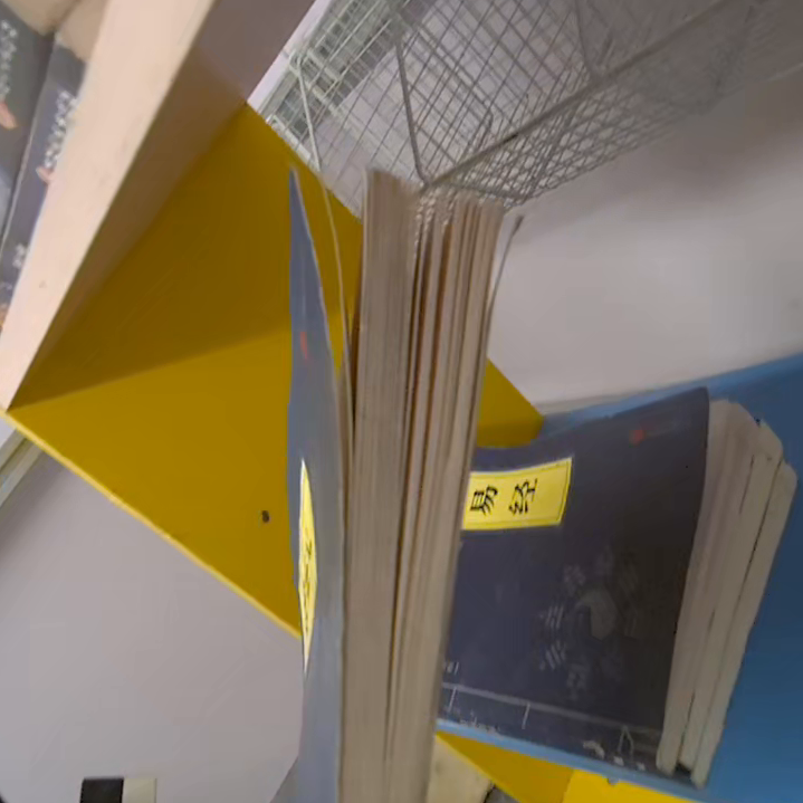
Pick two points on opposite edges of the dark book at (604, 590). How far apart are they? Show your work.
Physical size: about 13.9 cm
Edge pixels: (562, 759), (652, 399)
Size in pixels = sqrt((652 - 562)^2 + (759 - 399)^2) = 371 px
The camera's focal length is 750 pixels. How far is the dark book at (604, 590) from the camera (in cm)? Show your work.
Depth = focal length * physical size / size in pixels = 750 * 13.9 / 371 = 28.1 cm
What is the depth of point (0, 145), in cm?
18.2
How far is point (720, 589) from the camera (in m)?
0.27
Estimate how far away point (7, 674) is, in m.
0.69
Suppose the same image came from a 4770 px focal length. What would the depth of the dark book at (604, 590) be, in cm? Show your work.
Depth = focal length * physical size / size in pixels = 4770 * 13.9 / 371 = 178.7 cm
